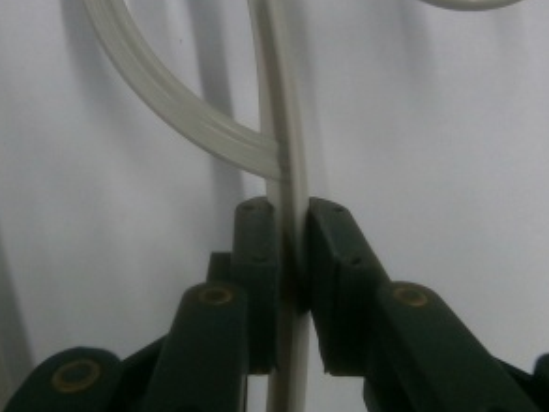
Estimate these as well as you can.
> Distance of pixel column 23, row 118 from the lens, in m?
Roughly 0.112 m.
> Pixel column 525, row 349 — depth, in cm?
15.7 cm from the camera.
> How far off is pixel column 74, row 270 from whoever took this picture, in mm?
113 mm, roughly.
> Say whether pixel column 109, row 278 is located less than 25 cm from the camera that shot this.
yes
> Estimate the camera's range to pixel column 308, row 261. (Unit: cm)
The depth is 9.0 cm.
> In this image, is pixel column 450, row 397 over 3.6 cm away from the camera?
yes
